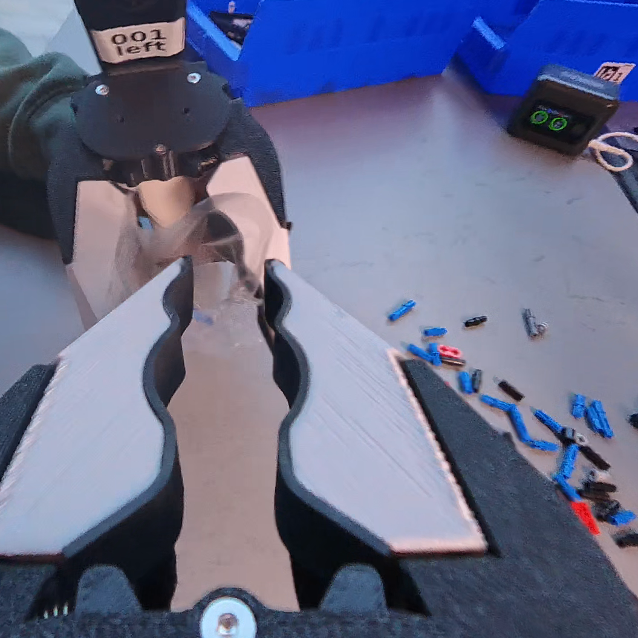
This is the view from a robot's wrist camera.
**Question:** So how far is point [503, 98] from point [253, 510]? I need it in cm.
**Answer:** It comes to 53.8cm.

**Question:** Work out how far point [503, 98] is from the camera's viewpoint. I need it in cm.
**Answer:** I'd estimate 59.1cm.

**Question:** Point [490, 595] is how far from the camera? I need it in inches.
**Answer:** Roughly 2.5in from the viewpoint.

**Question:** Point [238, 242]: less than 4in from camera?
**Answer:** no

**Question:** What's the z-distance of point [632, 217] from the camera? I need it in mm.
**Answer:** 496mm or so.

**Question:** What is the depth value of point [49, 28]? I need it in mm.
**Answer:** About 1778mm.

